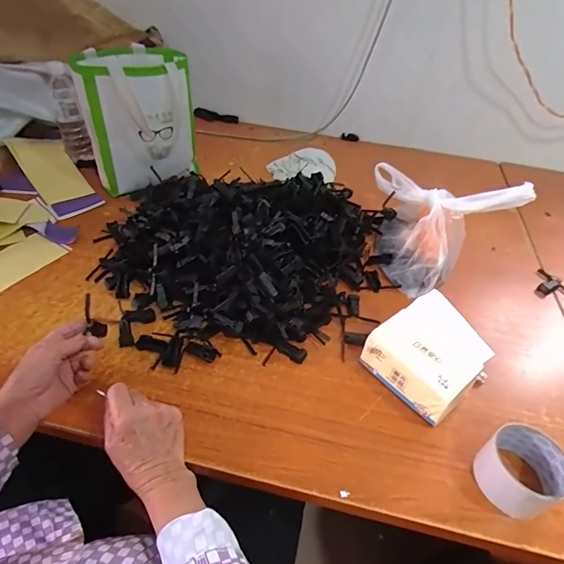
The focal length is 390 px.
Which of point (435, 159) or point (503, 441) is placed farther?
point (435, 159)

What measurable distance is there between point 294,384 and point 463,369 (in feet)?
0.724

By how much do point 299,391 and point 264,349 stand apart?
83 mm

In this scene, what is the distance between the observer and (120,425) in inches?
16.35

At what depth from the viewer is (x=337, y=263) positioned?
68.4cm

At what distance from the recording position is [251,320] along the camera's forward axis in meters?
0.583

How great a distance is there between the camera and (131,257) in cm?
65.8

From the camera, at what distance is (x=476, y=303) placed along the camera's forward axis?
688mm

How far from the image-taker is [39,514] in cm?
48.2

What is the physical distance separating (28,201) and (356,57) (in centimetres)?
82.3

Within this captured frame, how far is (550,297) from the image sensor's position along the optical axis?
0.708 m

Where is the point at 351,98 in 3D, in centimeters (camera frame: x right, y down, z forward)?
(18.2, -48.3, 101.8)

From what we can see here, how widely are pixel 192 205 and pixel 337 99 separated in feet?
1.978

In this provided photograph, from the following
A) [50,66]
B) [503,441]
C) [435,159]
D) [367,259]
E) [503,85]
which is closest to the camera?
[503,441]

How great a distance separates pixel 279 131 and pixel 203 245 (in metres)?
0.589

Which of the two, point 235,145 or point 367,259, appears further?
point 235,145

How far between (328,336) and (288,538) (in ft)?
0.949

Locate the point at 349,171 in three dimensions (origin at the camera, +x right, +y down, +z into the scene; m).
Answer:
(0.195, -0.317, 1.113)

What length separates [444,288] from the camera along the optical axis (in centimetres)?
70.7

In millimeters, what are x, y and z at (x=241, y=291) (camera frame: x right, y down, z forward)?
(-62, 15, 603)

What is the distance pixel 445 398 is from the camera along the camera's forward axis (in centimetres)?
47.8

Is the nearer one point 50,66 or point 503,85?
point 50,66

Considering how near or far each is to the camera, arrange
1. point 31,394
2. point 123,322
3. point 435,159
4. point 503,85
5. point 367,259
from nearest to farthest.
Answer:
point 31,394 → point 123,322 → point 367,259 → point 503,85 → point 435,159
